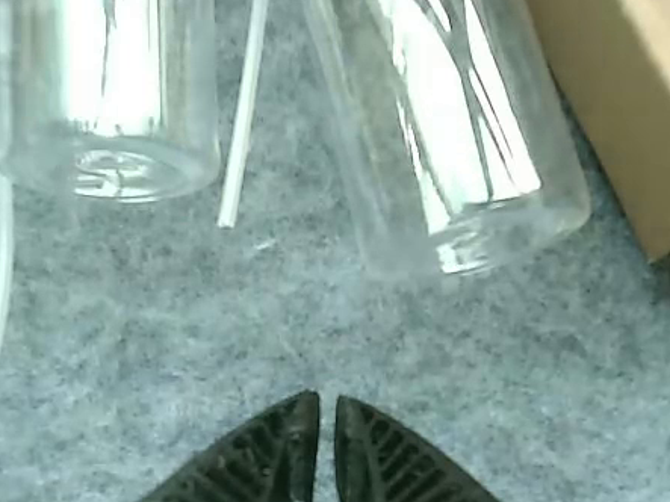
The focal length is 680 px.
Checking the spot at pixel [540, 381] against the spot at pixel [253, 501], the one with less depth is the spot at pixel [253, 501].
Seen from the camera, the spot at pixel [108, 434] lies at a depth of 5.9 inches.
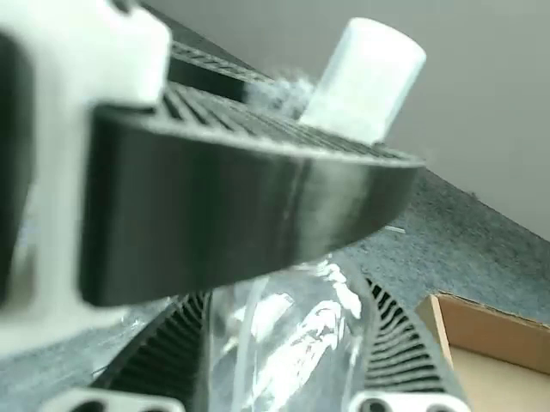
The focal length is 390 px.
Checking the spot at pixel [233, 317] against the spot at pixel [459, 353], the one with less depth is the spot at pixel [233, 317].
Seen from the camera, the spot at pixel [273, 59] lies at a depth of 19.8 inches.
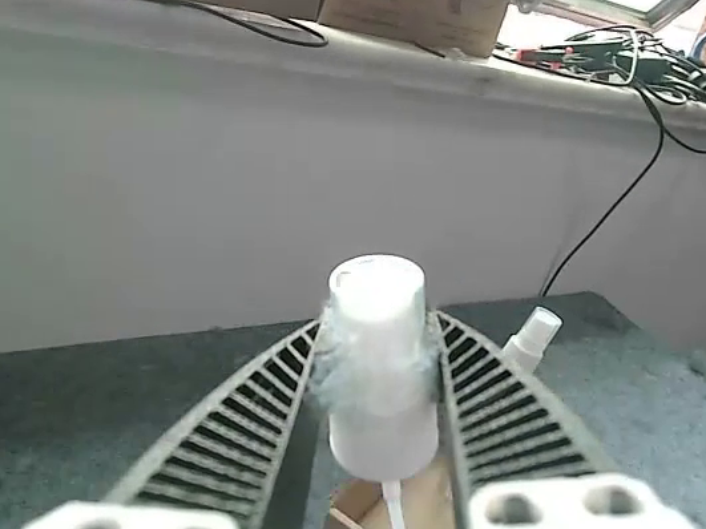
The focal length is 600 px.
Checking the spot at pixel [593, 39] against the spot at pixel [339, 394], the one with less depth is the spot at pixel [339, 394].
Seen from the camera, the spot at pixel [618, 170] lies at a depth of 29.5 inches.
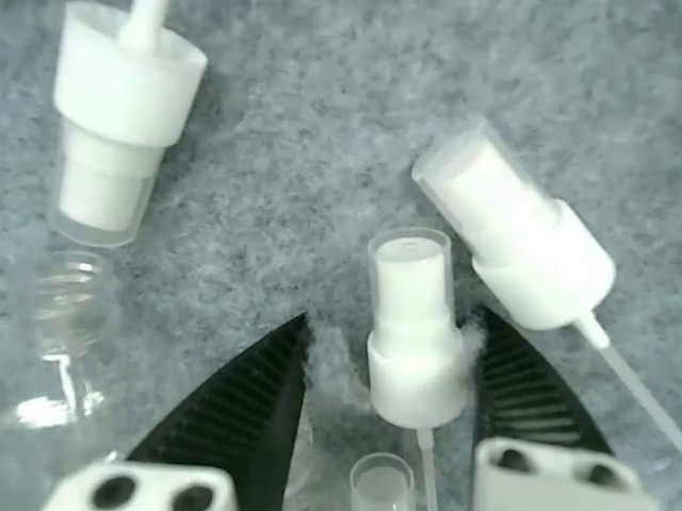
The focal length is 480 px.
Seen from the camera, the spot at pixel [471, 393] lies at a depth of 4.2 inches.
